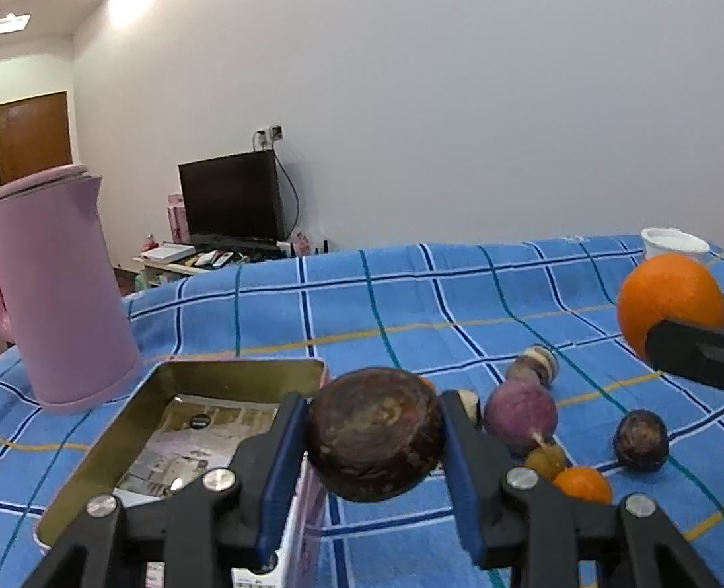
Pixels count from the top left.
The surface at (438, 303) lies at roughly 46.3 centimeters from the camera.
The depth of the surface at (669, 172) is 103.0 centimeters.
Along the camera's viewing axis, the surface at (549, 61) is 112.9 centimeters out.
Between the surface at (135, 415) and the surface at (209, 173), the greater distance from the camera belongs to the surface at (209, 173).
